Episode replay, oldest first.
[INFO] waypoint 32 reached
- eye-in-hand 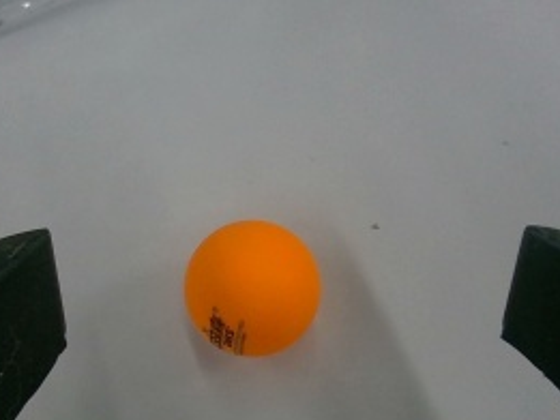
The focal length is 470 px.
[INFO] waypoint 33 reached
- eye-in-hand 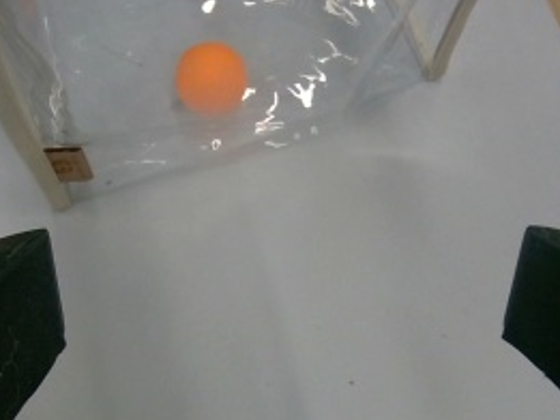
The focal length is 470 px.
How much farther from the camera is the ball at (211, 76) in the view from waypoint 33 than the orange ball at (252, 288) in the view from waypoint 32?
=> 0.167 metres
